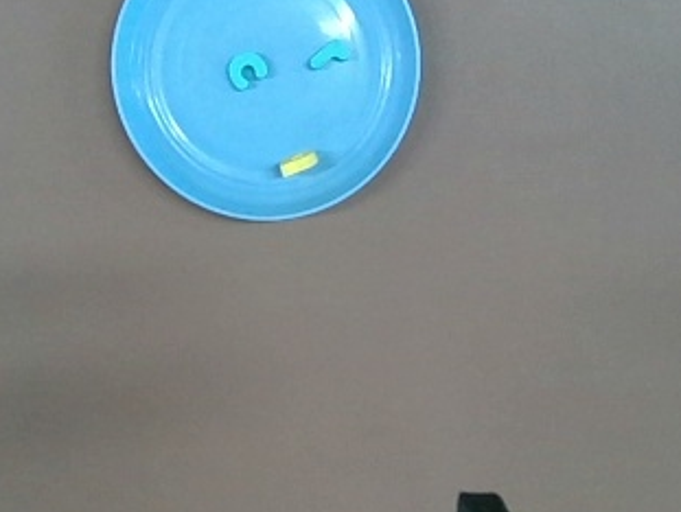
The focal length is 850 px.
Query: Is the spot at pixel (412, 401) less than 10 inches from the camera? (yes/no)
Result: No
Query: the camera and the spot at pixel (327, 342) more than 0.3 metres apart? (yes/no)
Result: Yes
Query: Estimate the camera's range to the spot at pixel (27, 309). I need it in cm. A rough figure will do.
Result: 58 centimetres
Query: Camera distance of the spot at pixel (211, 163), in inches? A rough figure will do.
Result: 22 inches
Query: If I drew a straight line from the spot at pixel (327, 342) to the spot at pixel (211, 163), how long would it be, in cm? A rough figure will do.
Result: 15 centimetres
